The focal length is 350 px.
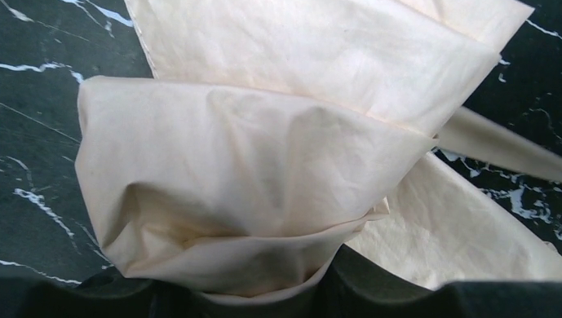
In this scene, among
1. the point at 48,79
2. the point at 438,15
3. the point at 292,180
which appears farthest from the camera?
the point at 438,15

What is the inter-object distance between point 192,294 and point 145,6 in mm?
107

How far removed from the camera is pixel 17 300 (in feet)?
0.100

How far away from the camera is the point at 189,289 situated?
0.088 meters

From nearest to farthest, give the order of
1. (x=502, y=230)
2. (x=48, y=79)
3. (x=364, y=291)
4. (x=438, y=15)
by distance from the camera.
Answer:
1. (x=364, y=291)
2. (x=48, y=79)
3. (x=438, y=15)
4. (x=502, y=230)

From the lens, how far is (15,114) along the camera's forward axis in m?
0.125

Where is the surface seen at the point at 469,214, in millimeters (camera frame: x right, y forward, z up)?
(94, 180, -28)

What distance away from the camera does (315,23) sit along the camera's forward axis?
0.443 feet

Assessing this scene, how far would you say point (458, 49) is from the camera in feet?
0.505

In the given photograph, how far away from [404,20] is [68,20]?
12.9 centimetres

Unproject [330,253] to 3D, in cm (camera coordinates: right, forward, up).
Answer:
(1.3, 9.5, -2.5)

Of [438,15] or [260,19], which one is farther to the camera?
[438,15]

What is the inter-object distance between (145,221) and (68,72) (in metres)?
0.080

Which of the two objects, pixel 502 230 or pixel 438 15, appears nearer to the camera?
pixel 438 15

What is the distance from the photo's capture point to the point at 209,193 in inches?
3.12

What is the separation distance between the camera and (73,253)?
5.40 inches

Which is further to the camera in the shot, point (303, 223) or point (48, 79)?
point (48, 79)

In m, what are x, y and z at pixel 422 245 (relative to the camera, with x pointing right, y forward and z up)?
(0.069, 0.176, -0.042)

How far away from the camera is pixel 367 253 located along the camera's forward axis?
167 mm

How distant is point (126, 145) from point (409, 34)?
11.9 centimetres

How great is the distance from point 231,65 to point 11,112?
0.084m

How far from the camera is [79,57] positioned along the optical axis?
5.08 inches

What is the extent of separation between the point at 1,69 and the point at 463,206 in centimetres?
20.8
